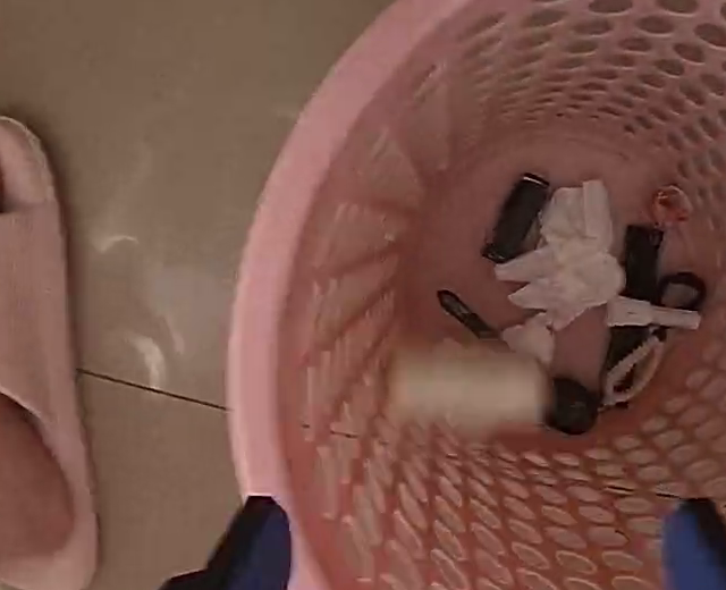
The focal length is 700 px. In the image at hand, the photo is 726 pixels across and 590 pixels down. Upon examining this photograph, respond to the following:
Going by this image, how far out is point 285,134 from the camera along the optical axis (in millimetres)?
343

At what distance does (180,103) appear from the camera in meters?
0.343

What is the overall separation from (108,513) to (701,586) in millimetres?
369

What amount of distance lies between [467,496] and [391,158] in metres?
0.153

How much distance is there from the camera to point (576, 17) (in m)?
0.183

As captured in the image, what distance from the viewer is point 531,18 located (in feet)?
0.571

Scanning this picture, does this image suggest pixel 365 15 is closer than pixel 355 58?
No

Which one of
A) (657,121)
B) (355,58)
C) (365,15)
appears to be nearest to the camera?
(355,58)

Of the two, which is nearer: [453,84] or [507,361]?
[453,84]

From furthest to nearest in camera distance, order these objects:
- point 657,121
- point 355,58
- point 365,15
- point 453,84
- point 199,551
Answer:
point 199,551 → point 365,15 → point 657,121 → point 453,84 → point 355,58

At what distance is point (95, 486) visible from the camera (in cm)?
38.0

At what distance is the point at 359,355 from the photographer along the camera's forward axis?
24.3 cm

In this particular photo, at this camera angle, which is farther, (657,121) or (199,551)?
(199,551)

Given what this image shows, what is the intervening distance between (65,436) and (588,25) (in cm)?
32.3

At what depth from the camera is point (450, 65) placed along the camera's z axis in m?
0.170

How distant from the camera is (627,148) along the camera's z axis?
0.332m

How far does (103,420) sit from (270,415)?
0.877ft

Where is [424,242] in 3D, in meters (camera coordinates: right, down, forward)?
(0.030, -0.026, 0.341)

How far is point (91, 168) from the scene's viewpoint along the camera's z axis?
35.1cm

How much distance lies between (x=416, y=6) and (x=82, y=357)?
11.99 inches

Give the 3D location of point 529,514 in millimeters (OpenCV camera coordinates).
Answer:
(71, 96, 287)

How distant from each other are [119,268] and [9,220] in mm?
68

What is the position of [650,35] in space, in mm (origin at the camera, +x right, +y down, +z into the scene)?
(91, -87, 203)
